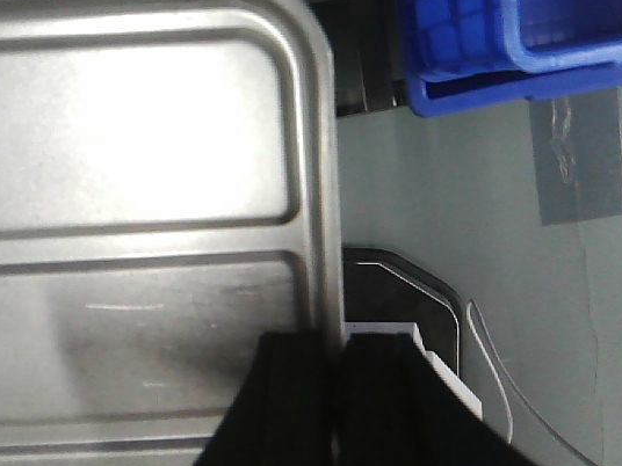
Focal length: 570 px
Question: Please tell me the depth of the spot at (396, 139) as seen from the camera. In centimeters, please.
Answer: Depth: 100.2 cm.

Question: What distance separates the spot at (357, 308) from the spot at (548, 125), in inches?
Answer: Just about 20.4 in.

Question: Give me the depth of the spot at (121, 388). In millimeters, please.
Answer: About 127 mm.

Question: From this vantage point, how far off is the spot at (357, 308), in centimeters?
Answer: About 113.4 cm.

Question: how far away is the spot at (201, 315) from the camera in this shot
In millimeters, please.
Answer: Approximately 121 mm.

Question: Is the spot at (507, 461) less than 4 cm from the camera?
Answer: No.

